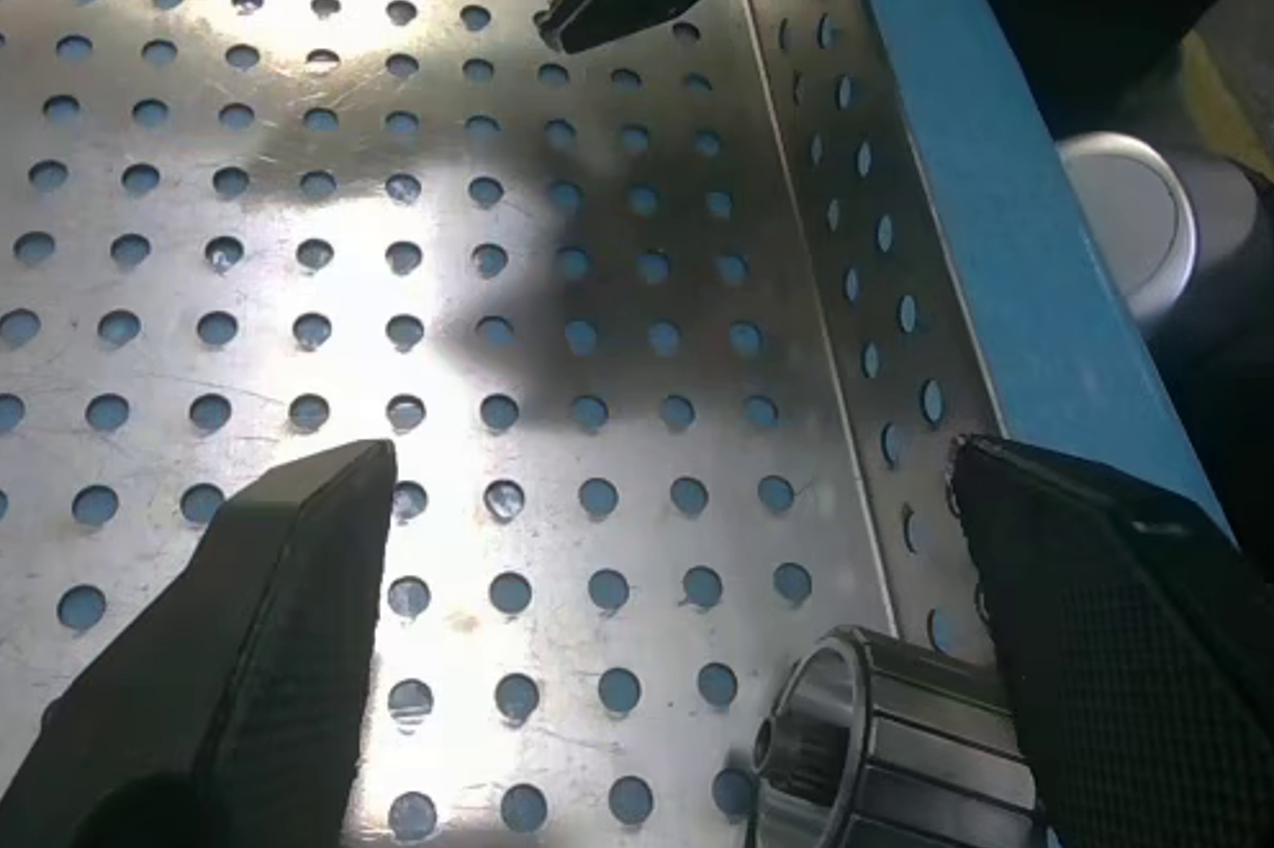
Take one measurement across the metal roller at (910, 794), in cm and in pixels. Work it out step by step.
True span ≈ 3.3 cm
Opposite edges: (756, 751), (1028, 827)
Apparent span = √((1028 − 756)² + (827 − 751)²) = 282 px
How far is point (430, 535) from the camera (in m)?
0.143
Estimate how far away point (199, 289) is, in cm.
15.7
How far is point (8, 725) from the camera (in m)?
0.124
